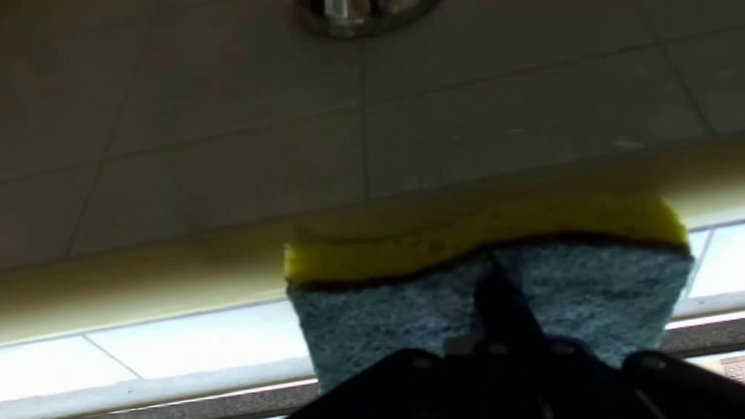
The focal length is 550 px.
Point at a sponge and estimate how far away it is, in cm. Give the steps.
Pixel: (591, 250)
Edge pixels: (293, 305), (689, 272)
Span in the image = √((689 − 293)² + (305 − 272)²) = 397 px
True span ≈ 11.6 cm
Distance = focal length × true span / span in the image = 550 × 11.6 / 397 = 16.1 cm
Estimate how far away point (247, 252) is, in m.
0.179
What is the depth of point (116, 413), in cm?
35.8
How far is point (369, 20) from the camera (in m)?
0.234
